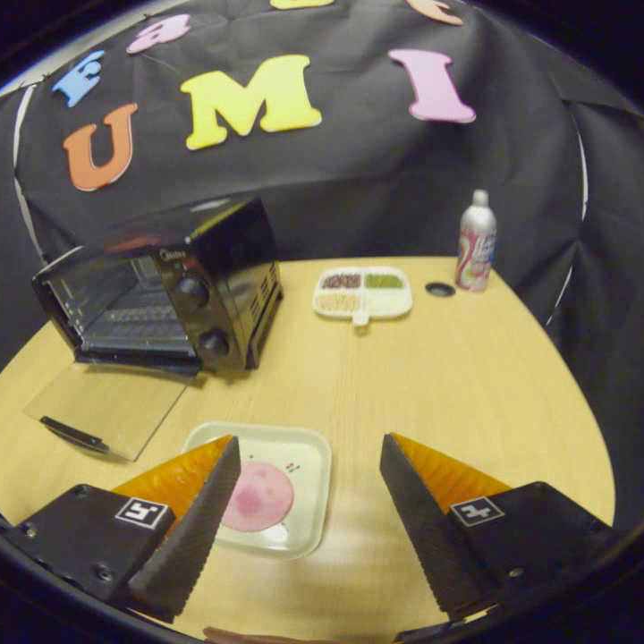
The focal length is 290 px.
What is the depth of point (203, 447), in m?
0.125
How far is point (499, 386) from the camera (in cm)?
28.1
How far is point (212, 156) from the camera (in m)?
0.574
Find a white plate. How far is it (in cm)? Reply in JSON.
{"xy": [385, 302], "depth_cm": 43.5}
